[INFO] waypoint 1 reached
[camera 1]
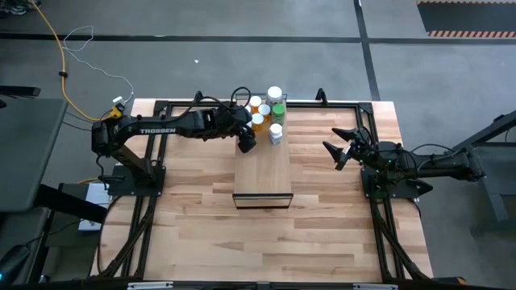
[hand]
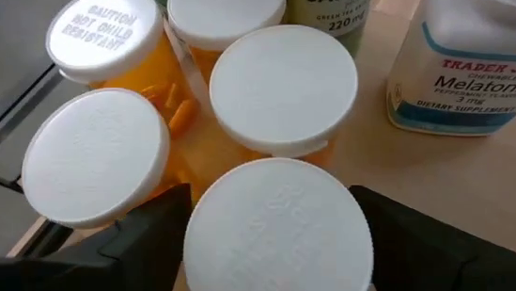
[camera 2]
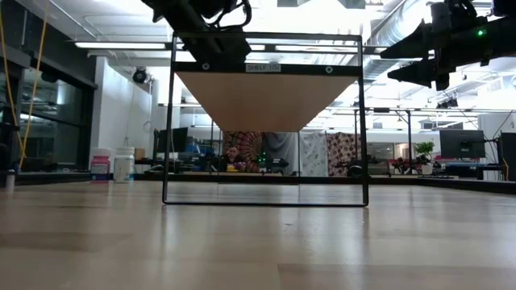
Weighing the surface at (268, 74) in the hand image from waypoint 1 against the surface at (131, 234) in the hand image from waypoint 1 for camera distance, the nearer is the surface at (131, 234) in the hand image from waypoint 1.
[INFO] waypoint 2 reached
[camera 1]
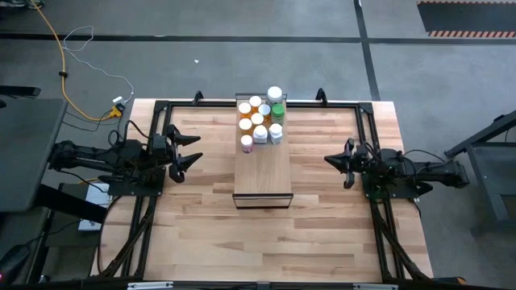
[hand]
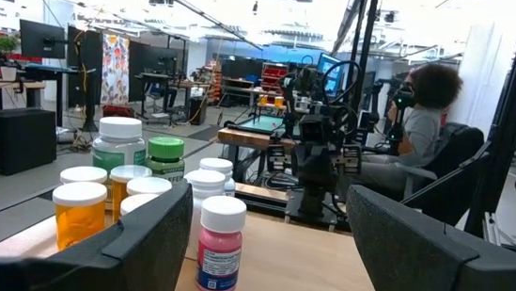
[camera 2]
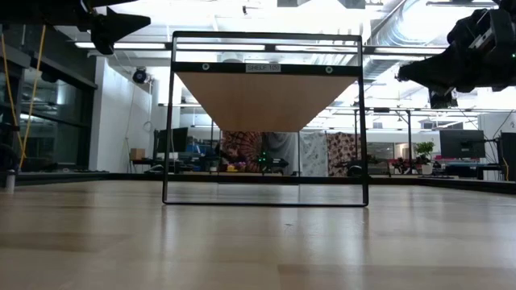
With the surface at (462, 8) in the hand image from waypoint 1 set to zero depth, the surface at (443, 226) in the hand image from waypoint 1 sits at -21 mm.
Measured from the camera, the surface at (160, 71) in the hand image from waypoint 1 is 122 mm away.
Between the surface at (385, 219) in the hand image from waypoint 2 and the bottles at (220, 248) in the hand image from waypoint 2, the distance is 193 mm.
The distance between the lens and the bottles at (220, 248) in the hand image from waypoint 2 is 252 mm.
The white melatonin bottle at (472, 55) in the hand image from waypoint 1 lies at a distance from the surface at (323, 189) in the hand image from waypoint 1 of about 73 mm.
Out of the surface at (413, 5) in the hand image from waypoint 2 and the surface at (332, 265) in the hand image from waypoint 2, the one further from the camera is the surface at (413, 5) in the hand image from waypoint 2.
